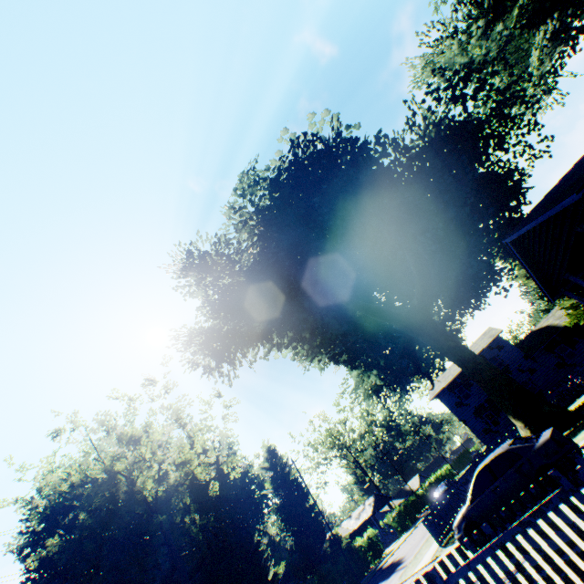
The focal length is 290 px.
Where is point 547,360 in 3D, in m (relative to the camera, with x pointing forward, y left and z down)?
(30.27, -26.53, 7.14)

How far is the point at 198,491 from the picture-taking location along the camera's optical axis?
46.3 meters

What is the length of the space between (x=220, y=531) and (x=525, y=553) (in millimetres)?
70551

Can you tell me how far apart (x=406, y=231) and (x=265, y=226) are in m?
10.1

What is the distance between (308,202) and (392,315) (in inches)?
399

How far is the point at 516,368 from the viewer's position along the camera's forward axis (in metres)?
31.6

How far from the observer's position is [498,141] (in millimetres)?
17141

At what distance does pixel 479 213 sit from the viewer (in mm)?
20984

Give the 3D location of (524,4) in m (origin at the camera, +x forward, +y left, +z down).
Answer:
(24.28, -19.31, -23.94)

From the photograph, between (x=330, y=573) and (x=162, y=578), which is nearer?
(x=330, y=573)

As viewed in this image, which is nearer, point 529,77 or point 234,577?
point 529,77

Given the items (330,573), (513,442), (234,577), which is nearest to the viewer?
(513,442)

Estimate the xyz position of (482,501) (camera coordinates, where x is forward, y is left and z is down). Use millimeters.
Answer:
(9359, -6098, 6712)

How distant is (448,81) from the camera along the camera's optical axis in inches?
663

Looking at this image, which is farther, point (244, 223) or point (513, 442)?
point (244, 223)

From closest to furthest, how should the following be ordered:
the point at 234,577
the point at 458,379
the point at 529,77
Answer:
the point at 529,77, the point at 458,379, the point at 234,577

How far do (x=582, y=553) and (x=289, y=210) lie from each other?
705 inches

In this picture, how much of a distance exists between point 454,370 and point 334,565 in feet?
79.8

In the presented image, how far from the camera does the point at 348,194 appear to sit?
16453mm

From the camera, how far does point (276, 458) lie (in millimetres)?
42094

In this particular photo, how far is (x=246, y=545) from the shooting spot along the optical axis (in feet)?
180

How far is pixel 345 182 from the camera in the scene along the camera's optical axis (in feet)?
54.0

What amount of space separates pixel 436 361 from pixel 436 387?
26052 millimetres
